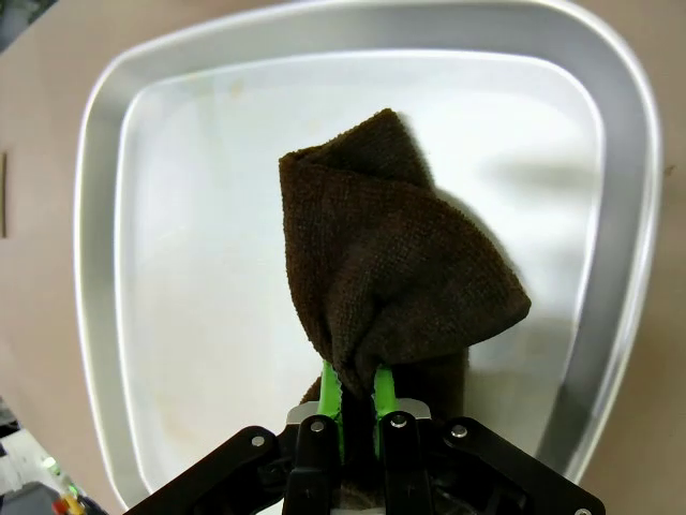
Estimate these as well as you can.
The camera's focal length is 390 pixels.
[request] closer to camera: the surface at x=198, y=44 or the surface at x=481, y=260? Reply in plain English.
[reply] In this photo, of the surface at x=198, y=44 and the surface at x=481, y=260, the one closer to the camera is the surface at x=481, y=260.
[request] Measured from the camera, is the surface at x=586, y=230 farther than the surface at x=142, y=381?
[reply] no
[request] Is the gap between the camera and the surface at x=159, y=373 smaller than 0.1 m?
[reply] no
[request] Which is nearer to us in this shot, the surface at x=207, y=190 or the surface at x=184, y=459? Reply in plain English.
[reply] Between the surface at x=207, y=190 and the surface at x=184, y=459, the one that comes first in depth is the surface at x=207, y=190.
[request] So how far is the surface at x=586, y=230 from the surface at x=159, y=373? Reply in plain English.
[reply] Straight-line distance, the surface at x=586, y=230 to the surface at x=159, y=373: 0.251 m.
